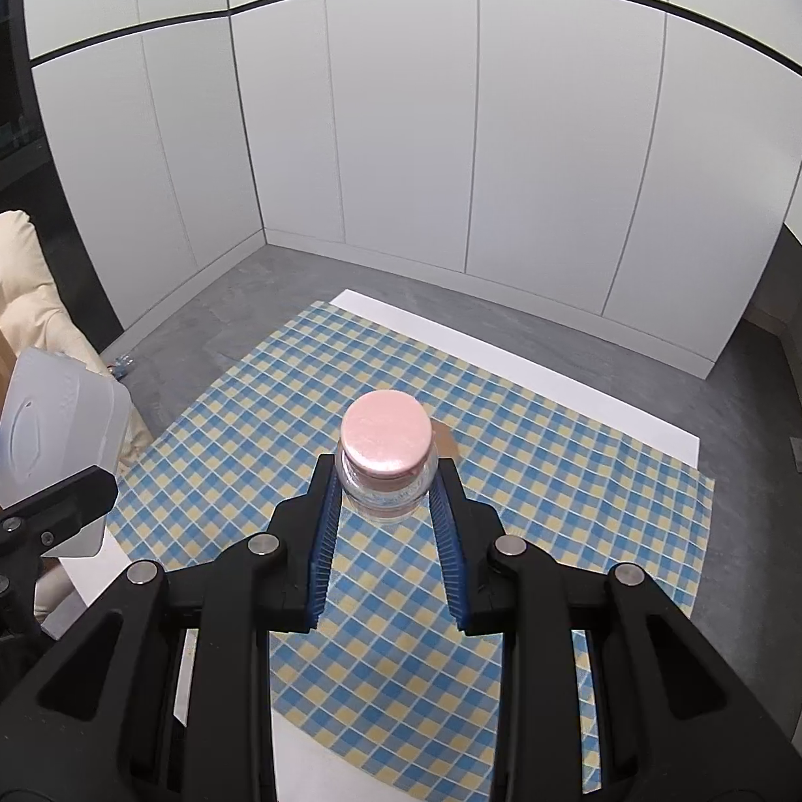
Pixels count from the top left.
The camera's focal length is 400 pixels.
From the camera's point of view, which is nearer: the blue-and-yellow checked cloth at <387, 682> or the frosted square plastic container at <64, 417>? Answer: The frosted square plastic container is closest.
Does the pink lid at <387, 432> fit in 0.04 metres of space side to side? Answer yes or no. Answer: yes
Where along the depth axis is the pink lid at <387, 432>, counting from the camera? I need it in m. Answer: Around 0.092 metres.
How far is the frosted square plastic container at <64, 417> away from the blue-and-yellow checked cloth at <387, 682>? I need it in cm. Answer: approx 29.5 centimetres
